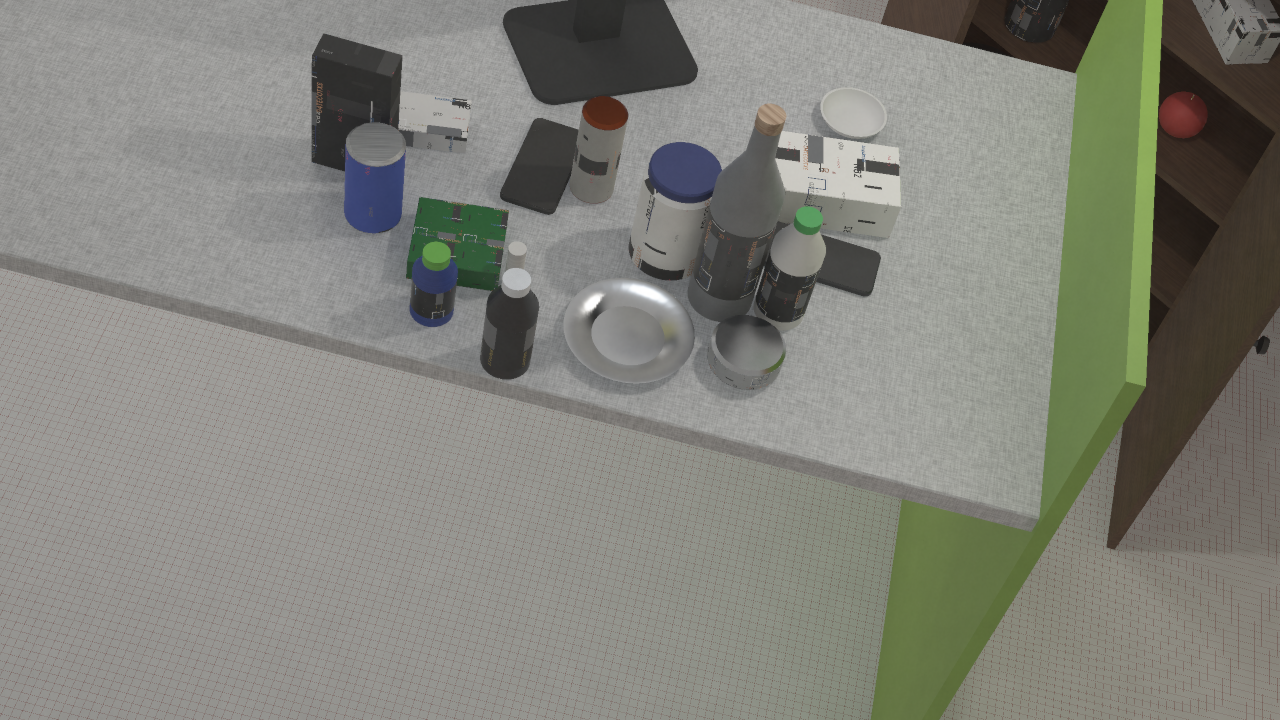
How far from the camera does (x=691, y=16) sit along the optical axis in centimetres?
241.2

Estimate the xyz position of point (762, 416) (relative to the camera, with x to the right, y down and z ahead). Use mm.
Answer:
(135, 62, 2041)

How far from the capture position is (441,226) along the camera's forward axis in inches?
82.51

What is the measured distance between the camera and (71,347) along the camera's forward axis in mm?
2979

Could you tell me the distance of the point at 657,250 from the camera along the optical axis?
82.42 inches

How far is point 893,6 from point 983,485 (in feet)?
4.578

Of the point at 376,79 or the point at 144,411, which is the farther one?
the point at 144,411

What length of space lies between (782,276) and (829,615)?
981 mm

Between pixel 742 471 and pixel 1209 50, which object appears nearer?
pixel 1209 50

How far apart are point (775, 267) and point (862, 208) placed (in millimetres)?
197

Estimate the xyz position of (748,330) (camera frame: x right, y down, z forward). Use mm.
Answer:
(121, -33, 2066)

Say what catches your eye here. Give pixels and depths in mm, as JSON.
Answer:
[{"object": "bottle", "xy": [791, 271], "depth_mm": 2036}]

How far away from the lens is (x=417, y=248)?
2.072 meters

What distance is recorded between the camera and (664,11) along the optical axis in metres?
2.396

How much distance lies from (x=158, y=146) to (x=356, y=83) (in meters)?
0.272

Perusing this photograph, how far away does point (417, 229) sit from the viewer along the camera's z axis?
2.088 metres

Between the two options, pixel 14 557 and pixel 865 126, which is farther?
pixel 14 557

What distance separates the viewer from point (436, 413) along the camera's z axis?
3.006m
